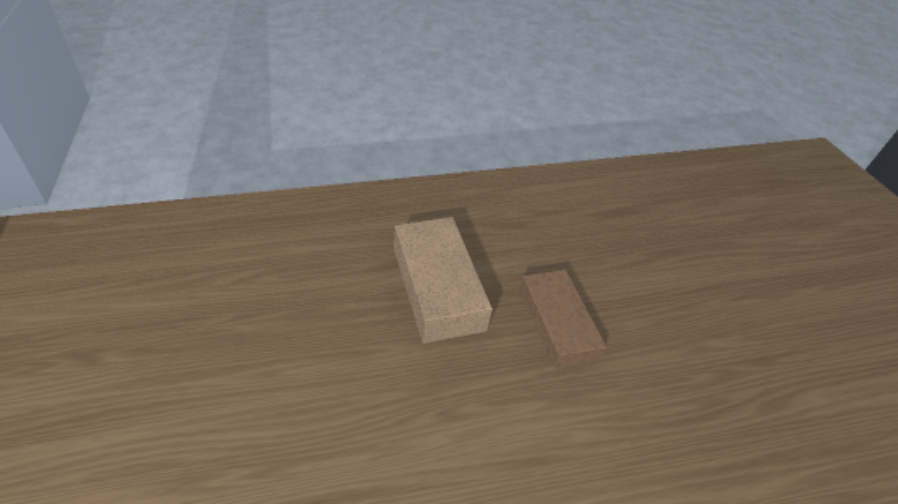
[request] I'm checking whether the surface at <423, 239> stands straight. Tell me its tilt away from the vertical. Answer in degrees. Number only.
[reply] 90
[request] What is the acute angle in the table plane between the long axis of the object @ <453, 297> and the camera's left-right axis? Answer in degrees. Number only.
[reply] 73
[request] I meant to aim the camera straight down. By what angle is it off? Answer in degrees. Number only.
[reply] 42
